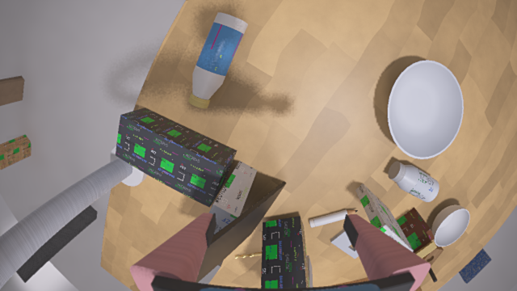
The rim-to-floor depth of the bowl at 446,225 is 38 mm.
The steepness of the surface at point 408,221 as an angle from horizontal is 90 degrees.
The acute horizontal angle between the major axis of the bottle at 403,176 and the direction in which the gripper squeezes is 23 degrees.
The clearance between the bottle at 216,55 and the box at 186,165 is 50 mm.
